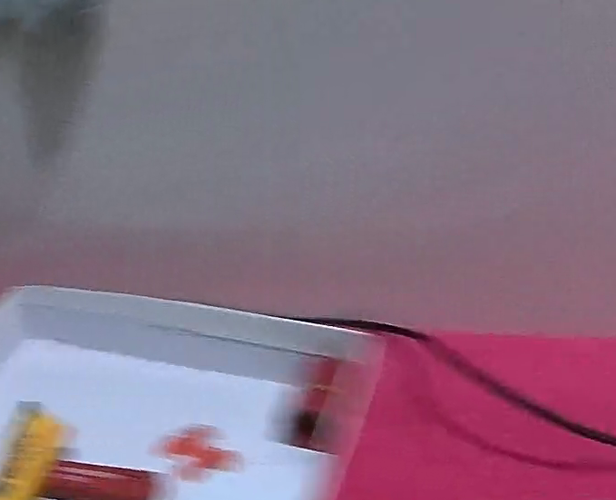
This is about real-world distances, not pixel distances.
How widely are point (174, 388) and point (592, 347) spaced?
9.95 inches

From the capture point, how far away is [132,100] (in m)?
0.323

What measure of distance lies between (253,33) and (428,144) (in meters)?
0.114

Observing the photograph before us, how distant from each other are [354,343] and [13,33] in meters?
0.300

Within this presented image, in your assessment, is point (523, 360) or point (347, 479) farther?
point (523, 360)

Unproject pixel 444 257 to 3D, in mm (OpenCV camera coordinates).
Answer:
(79, 4, 322)

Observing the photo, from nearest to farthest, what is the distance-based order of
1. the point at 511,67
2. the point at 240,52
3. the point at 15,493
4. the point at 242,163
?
the point at 15,493 → the point at 511,67 → the point at 240,52 → the point at 242,163

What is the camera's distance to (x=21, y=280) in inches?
15.90

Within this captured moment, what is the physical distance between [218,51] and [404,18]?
0.102 metres

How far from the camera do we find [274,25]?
11.33 inches

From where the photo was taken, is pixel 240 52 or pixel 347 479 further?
pixel 240 52

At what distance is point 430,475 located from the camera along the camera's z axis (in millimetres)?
237

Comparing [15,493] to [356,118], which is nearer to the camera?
[15,493]

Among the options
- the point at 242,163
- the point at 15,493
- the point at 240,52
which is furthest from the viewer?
the point at 242,163

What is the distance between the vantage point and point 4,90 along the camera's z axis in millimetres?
337

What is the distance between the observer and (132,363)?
33.1 cm

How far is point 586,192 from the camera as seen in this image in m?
0.285

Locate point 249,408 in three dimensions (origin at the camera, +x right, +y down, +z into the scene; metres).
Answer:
(-0.032, 0.083, 0.288)

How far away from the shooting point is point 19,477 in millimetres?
222

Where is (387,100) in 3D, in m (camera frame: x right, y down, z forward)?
(0.041, -0.081, 0.293)

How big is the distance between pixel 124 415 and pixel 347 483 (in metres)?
0.132

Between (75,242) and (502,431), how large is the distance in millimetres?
306

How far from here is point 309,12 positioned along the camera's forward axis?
0.281m
